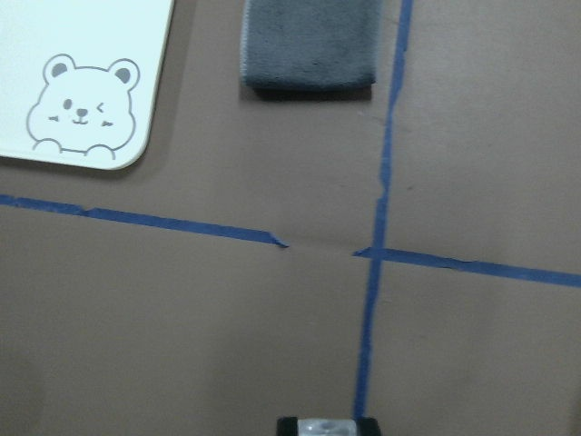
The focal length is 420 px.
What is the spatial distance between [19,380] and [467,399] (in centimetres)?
37.9

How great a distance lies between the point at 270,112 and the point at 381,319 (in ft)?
0.662

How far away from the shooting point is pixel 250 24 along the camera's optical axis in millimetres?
369

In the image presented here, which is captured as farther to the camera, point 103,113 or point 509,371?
point 103,113

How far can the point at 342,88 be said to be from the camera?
1.172 ft

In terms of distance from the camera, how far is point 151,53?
0.395 m

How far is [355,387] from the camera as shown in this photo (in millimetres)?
332

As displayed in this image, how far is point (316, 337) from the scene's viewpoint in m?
0.341

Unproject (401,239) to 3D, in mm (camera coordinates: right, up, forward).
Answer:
(90, -19, 343)

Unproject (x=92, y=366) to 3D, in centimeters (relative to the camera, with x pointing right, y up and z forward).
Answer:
(-17.3, -13.0, 36.3)

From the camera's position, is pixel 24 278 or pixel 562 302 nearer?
pixel 562 302

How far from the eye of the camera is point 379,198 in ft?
1.150

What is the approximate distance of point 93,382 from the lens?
361 mm

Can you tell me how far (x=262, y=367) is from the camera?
0.344m

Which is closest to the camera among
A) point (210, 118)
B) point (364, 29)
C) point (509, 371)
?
point (509, 371)

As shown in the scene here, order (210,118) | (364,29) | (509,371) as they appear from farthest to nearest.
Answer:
1. (210,118)
2. (364,29)
3. (509,371)

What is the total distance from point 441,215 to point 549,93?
0.443ft

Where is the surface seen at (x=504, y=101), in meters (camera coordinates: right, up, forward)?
(0.176, 0.096, 0.348)

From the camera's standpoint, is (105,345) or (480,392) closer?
(480,392)

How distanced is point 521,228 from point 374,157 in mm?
129

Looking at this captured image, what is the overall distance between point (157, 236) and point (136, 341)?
0.091 m

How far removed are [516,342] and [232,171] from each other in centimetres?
26.8

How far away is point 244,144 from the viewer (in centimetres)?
37.4
